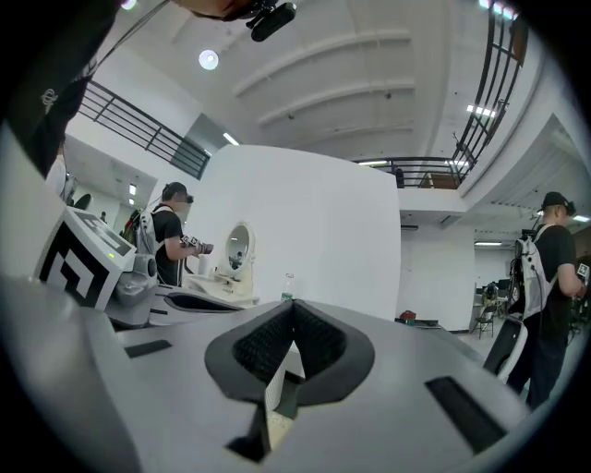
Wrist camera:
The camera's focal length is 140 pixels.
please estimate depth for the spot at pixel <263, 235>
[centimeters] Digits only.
152.4
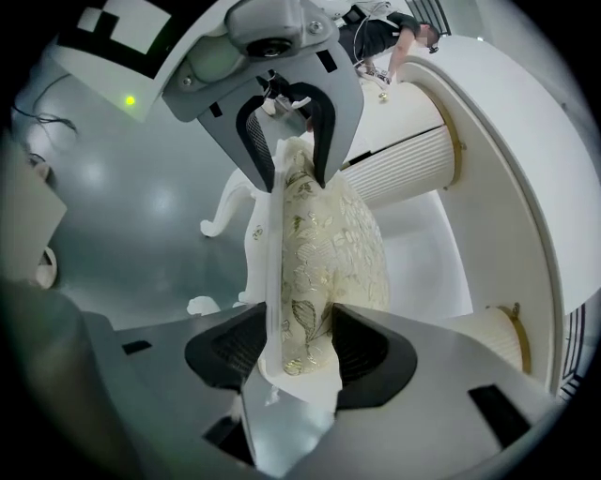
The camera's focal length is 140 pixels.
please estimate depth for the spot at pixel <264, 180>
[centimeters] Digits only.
11.6
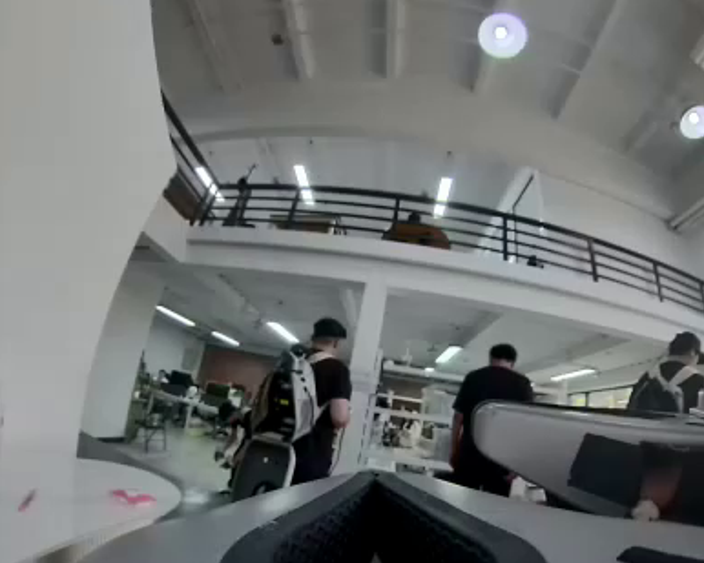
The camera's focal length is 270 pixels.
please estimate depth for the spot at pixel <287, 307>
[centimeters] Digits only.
466.4
